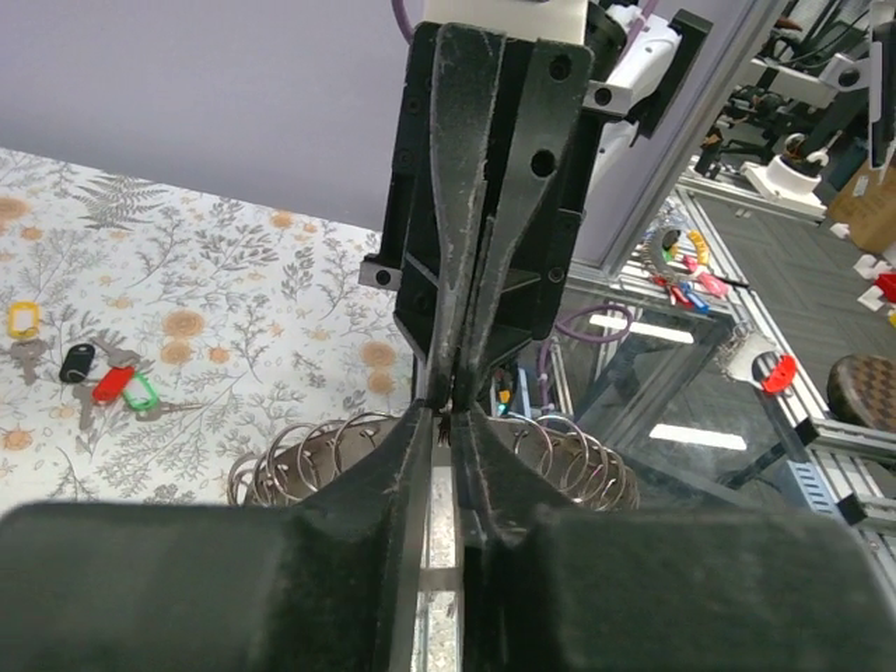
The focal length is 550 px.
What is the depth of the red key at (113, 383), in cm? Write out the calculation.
Actual size ≈ 3.8 cm
Edges: (99, 402), (126, 368)
Apparent size = √((126 - 99)² + (402 - 368)²) = 43 px
Distance = focal length × actual size / apparent size = 550 × 3.8 / 43 = 48.6 cm
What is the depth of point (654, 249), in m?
0.929
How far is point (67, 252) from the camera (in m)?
0.581
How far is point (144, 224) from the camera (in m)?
0.647
